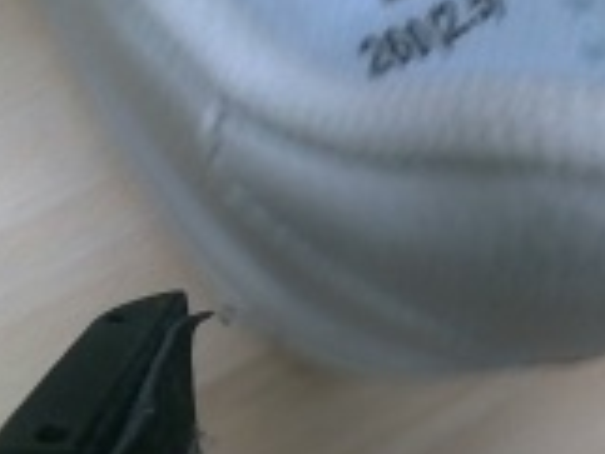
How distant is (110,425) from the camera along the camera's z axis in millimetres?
74

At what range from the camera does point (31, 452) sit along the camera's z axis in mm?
67

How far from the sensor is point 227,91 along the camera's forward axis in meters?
0.08

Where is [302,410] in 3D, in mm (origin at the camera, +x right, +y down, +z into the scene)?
(0, 32, 139)

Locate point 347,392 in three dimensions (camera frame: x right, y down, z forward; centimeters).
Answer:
(0.8, 2.9, 14.1)

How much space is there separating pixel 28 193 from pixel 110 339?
0.197 feet

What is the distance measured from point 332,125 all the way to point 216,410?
0.08m

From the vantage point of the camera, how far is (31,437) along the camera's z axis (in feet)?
0.23

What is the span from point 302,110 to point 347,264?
0.053 ft

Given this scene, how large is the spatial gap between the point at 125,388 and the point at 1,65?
8.3 centimetres

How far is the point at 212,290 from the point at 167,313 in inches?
1.80

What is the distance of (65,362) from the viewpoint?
0.08 metres

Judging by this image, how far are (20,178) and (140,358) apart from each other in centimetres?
6.6

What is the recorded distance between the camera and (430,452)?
14.1 cm

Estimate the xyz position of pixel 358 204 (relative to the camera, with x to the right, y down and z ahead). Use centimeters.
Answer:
(0.5, -0.2, 7.4)

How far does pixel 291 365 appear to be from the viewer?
140mm

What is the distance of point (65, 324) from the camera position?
0.14 metres

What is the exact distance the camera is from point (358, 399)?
5.55 inches
